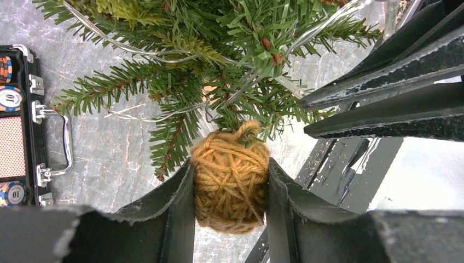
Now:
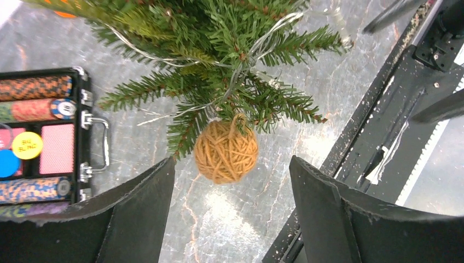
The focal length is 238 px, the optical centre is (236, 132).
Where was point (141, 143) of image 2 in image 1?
[110, 137]
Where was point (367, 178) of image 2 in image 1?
[352, 168]
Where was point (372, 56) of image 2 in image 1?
hidden
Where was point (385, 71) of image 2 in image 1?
[372, 57]
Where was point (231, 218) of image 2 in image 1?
hidden
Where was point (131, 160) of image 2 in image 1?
[100, 157]
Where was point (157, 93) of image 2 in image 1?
[133, 89]
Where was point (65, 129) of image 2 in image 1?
[10, 124]
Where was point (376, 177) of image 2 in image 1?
[361, 167]
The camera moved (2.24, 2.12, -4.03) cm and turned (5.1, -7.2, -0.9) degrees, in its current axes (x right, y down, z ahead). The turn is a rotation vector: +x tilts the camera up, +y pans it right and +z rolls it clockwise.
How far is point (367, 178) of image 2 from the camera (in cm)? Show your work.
Same point in image 1: (352, 168)
Lens distortion: small
Without the rotation = (352, 168) rotated by (-5.1, 7.2, 0.9) degrees = (394, 196)
Disparity in x = 394 - 367 = 27 px
Pixels from centre = 394 - 236 = 158 px
Depth = (focal length · move right - pixels from centre · move ahead) / disparity = (238 · 2.24 - 158 · (-4.03)) / 27 = (533.12 - (-636.74)) / 27 = 1169.86 / 27 = 43.3 cm
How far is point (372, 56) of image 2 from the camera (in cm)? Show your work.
Same point in image 1: hidden, so can't triangulate
Depth by eye ≈ 46.7 cm
